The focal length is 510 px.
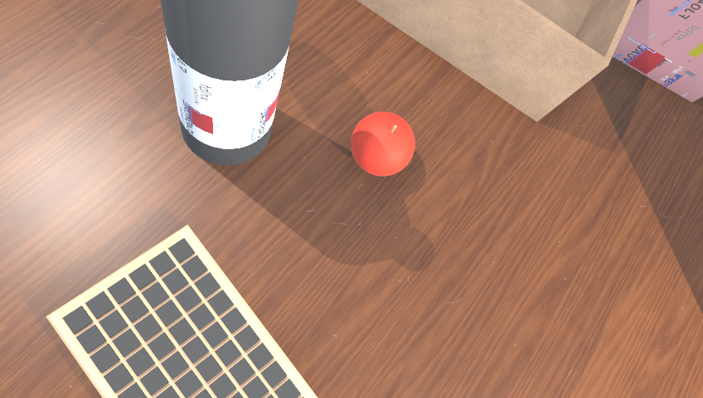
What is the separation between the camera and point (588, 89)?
63.9 cm

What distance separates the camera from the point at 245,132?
1.421 ft

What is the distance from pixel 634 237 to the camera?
1.911ft

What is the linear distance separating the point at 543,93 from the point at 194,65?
15.29 inches

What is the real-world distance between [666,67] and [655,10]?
92mm

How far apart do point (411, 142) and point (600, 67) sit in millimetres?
201

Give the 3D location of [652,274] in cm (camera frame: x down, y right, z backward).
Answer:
(8.5, 33.9, -57.2)

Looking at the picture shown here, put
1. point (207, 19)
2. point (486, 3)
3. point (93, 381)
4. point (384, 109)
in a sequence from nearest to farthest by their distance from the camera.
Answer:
point (207, 19) < point (93, 381) < point (486, 3) < point (384, 109)

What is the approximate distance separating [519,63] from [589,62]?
0.07m

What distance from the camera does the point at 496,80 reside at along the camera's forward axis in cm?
58.2

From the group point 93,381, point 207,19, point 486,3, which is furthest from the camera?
point 486,3

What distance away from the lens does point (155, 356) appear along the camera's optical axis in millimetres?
410

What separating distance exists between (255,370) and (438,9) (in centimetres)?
40.6

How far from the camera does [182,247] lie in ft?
1.45

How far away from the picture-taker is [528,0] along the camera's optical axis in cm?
65.9

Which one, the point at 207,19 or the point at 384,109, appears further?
the point at 384,109

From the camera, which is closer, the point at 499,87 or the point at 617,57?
the point at 499,87

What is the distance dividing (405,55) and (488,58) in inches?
3.67

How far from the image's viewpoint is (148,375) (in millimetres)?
404

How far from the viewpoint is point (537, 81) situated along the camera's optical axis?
553 mm

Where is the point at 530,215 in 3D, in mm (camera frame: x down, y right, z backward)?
(19, 197, -558)

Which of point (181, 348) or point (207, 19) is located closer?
point (207, 19)

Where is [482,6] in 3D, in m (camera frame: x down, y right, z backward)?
(-0.195, 0.132, -0.512)
